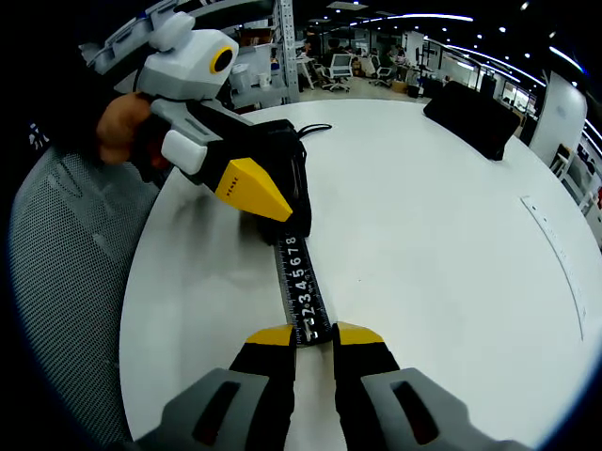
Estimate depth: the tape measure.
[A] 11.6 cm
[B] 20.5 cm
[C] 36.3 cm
A
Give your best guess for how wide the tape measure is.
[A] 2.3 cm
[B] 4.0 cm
A
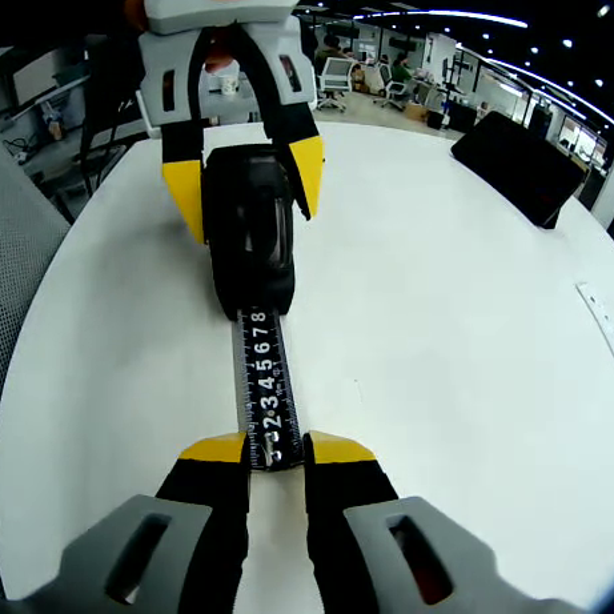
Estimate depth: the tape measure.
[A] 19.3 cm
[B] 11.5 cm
B
